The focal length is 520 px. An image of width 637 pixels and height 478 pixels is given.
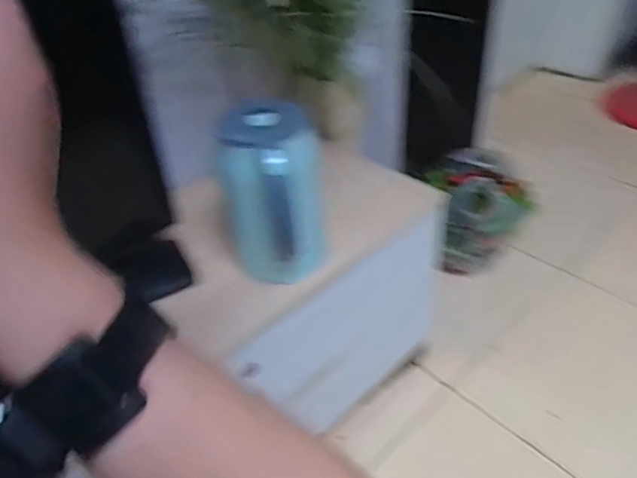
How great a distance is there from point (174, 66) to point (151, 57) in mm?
71

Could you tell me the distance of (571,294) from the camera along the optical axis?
1427mm

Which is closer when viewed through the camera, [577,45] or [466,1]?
[466,1]

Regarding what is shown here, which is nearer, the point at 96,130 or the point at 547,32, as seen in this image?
the point at 96,130

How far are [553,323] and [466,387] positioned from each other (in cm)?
32.5

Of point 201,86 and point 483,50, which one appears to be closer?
point 201,86

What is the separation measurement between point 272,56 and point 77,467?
77.8cm

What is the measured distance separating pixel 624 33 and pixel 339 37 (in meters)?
1.894

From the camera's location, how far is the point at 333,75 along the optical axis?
1.006 m

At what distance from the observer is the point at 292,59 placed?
0.888 m

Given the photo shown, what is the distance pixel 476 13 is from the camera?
1.548 metres

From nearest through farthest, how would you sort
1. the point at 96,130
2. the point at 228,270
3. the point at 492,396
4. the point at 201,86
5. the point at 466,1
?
the point at 96,130
the point at 228,270
the point at 201,86
the point at 492,396
the point at 466,1

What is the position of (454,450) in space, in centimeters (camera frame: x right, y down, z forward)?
(28.9, 44.9, 110.7)

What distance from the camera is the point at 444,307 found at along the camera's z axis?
4.402 ft

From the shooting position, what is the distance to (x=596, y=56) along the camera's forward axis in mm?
2247

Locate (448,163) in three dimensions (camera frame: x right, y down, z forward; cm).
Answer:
(36.3, -21.0, 145.5)

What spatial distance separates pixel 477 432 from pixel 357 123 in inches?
28.83

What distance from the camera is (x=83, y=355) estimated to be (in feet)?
0.602

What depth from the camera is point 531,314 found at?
4.496 feet

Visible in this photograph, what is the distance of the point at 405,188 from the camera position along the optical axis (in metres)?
0.831

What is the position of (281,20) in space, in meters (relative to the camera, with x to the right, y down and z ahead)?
(-0.056, -0.328, 0.783)

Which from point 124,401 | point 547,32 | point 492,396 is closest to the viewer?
point 124,401

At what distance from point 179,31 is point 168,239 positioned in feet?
1.090
